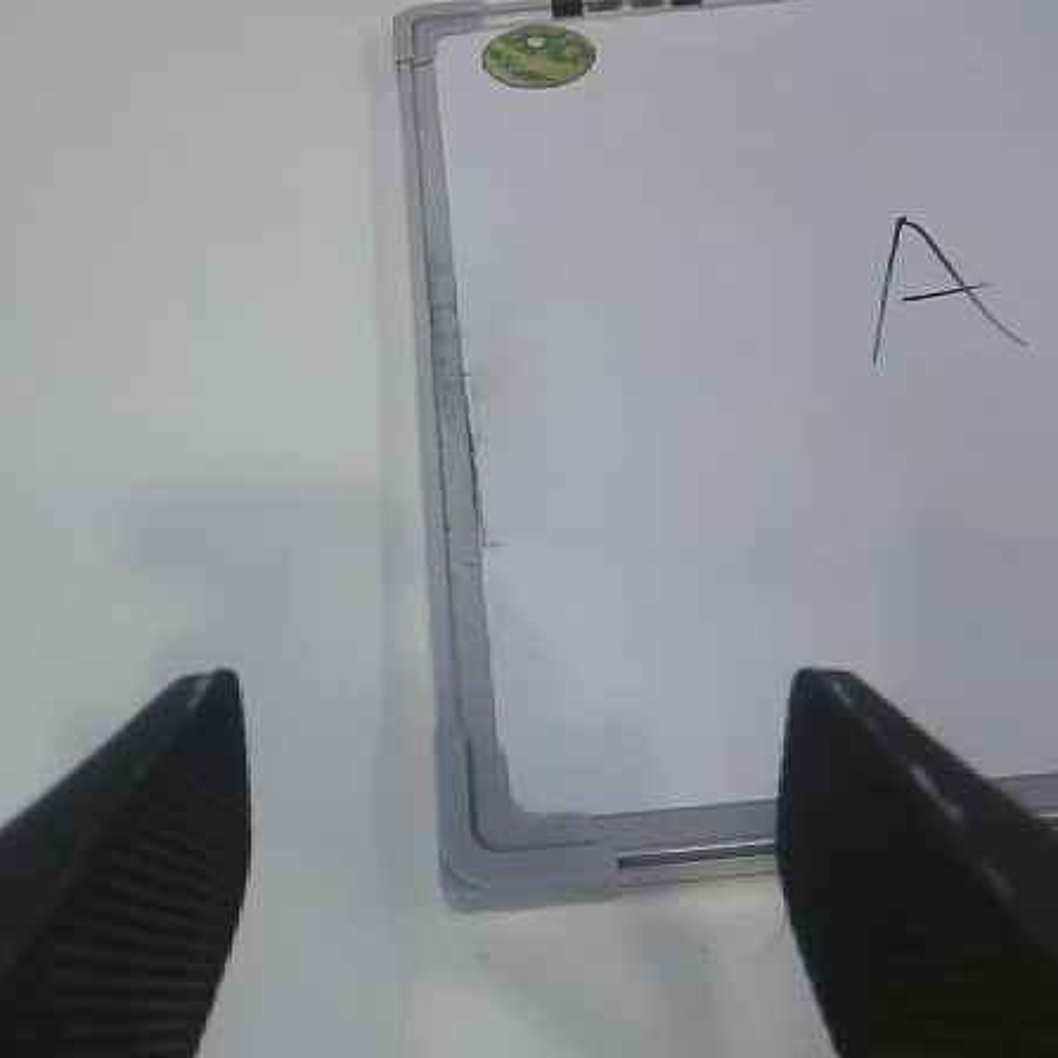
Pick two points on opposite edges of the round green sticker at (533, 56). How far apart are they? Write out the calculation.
Real size ≈ 5.4 cm
Opposite edges: (484, 56), (595, 56)
Size in pixels = 595 - 484 = 111 px
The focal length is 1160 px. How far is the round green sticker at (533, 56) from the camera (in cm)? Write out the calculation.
Depth = focal length · real size / size in pixels = 1160 · 5.4 / 111 = 56.4 cm
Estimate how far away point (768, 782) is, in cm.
32.3
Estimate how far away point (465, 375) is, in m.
0.432
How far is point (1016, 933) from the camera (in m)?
0.073
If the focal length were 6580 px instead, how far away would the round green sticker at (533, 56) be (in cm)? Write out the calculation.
Depth = focal length · real size / size in pixels = 6580 · 5.4 / 111 = 320.1 cm
